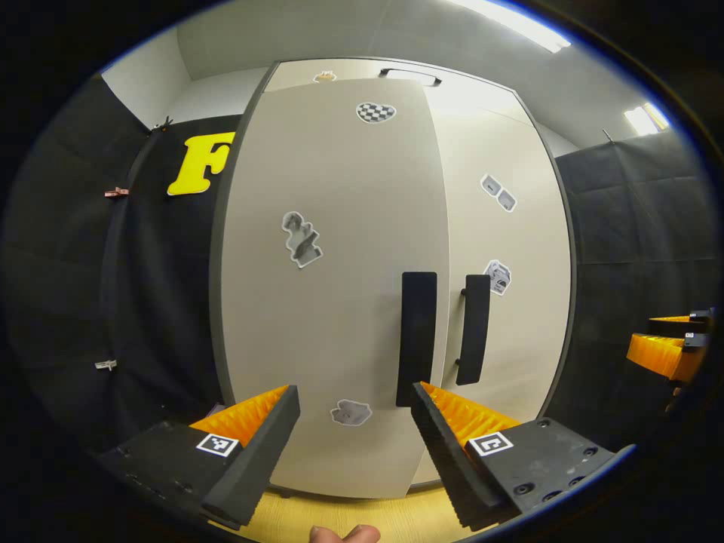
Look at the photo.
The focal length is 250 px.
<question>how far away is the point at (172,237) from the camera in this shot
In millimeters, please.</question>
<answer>646</answer>
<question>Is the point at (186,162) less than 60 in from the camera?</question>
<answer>Yes</answer>
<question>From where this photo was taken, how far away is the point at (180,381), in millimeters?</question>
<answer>620</answer>
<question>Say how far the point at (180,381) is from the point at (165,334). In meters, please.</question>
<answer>0.216</answer>
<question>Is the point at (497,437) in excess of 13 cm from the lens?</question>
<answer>No</answer>
